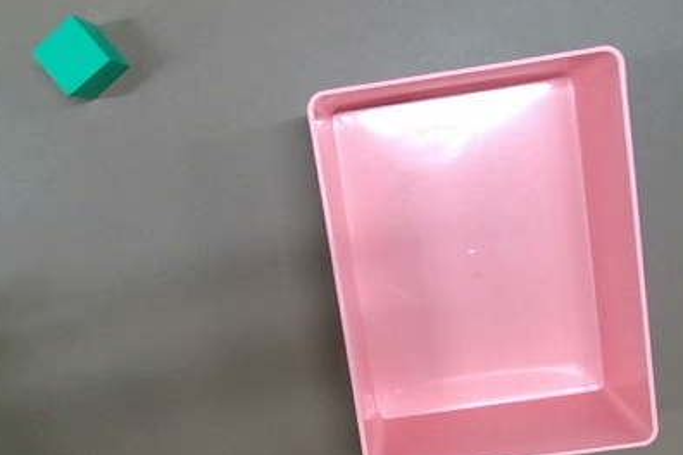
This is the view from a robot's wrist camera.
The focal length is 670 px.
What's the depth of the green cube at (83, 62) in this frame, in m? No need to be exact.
Roughly 0.56 metres.

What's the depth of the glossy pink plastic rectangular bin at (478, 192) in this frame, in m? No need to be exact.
Roughly 0.61 metres.

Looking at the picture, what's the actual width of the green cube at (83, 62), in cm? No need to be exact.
Roughly 6 centimetres.

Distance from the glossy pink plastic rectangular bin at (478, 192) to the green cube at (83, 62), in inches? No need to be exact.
Roughly 14 inches.

